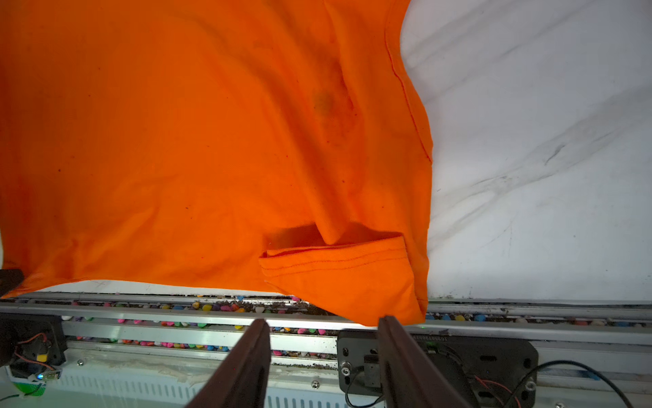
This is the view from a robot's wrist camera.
* **jaws-to-black mount @ column 429, row 338 translation:** Right: 115 millimeters, down: 150 millimeters and forward: 99 millimeters
